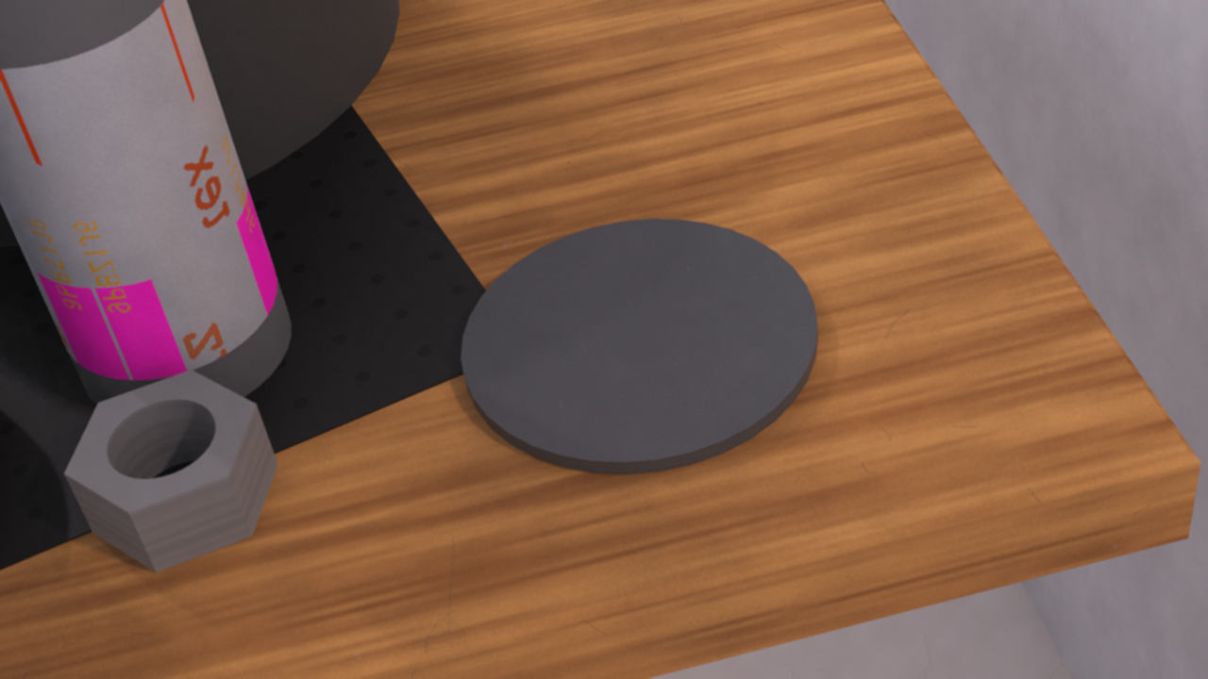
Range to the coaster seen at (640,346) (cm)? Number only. 41.3
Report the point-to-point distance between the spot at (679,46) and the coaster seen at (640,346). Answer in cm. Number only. 13.7
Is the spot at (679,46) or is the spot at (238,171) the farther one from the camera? spot at (679,46)
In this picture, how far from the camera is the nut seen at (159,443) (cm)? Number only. 40.2
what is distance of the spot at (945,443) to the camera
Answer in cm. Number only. 38.5
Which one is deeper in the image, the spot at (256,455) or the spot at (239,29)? spot at (239,29)
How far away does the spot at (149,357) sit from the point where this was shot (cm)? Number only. 40.5
